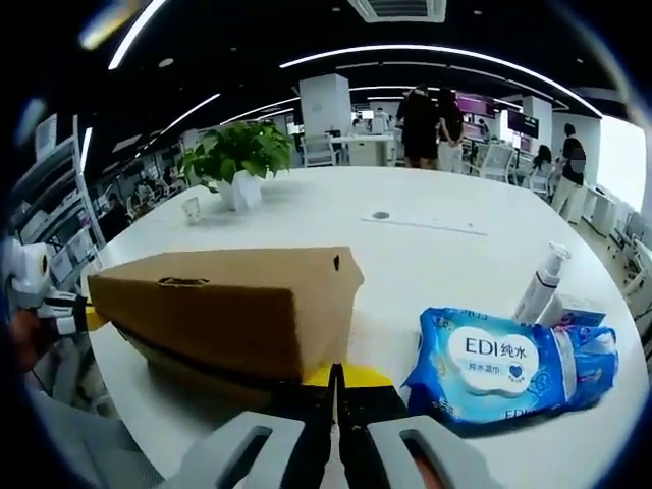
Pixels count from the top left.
depth reading for pixel (x=507, y=184) ... 28.1 in.
nearer to lens (pixel (x=326, y=82) / pixel (x=463, y=287)) ... Pixel (x=463, y=287).
depth diff pixel (x=316, y=138) - pixel (x=520, y=284) ... 103.6 in.
direct distance pixel (x=316, y=138)–pixel (x=326, y=82) ... 105.1 in.
pixel (x=496, y=293) camera depth ... 9.9 in.
pixel (x=415, y=314) distance from lens ... 9.8 in.
Euclidean distance pixel (x=496, y=293) to pixel (x=520, y=284) ... 2.5 in.
